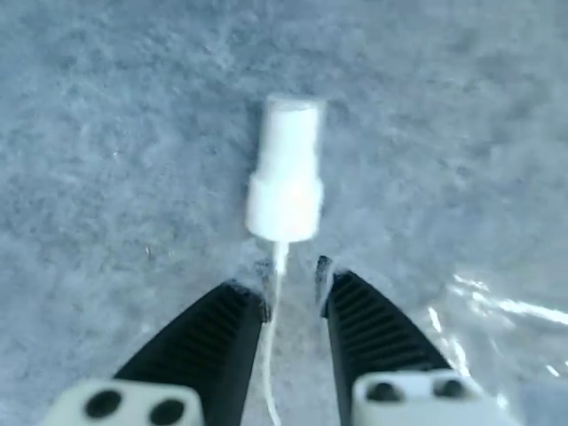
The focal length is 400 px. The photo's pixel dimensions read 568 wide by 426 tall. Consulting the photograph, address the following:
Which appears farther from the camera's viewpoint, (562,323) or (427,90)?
(562,323)

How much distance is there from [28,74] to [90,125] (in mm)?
22

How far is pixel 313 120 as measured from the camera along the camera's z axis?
0.115 meters

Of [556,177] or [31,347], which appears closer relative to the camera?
[556,177]

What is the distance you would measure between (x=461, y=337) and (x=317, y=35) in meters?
0.124

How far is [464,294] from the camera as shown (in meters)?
0.147

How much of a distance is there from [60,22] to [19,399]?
0.184 meters

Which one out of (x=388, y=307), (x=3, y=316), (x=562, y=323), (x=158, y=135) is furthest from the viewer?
(x=3, y=316)

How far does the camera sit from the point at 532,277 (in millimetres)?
141

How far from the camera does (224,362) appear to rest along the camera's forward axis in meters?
0.092

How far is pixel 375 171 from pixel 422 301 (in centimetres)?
5.7

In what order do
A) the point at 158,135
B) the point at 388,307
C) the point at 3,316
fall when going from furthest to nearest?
the point at 3,316 > the point at 158,135 > the point at 388,307

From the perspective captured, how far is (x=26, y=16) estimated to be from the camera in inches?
4.44

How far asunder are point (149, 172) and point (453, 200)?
0.327 feet

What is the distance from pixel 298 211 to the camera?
12.4 centimetres

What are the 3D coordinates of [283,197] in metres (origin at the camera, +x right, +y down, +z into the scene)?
(0.000, -0.004, 0.122)

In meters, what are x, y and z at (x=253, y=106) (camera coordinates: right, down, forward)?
(-0.009, -0.031, 0.120)

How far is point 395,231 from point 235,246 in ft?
0.185

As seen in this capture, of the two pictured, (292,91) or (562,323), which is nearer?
(292,91)

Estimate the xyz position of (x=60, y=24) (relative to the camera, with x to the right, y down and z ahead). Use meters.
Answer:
(-0.063, -0.053, 0.113)

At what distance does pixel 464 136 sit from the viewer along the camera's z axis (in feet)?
0.391

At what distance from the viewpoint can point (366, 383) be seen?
0.249 feet

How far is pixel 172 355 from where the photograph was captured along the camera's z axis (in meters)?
0.092
